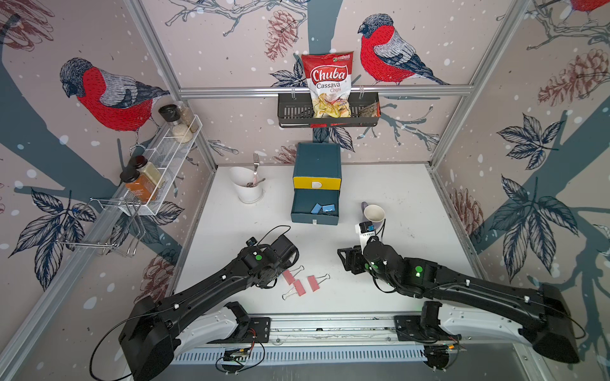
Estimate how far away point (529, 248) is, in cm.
73.4
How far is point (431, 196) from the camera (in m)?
1.115
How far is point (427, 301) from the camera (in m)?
0.697
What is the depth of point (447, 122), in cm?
109.1
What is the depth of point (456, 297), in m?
0.488
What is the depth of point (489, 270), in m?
0.909
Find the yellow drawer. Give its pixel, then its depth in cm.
(302, 183), 90.1 cm
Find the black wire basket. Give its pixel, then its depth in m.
(365, 114), 0.913 m
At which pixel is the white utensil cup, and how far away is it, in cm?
(253, 192), 102.6 cm
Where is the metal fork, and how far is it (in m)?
(256, 158), 1.043 m
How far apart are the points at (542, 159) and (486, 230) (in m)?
0.340
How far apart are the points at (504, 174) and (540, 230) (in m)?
0.219
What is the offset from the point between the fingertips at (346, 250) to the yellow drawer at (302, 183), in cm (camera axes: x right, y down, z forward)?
-14.9, -22.1, 14.2
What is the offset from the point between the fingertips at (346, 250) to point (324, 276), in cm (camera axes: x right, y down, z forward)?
-6.5, 12.5, 9.9
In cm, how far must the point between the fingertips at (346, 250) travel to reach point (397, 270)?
22.8
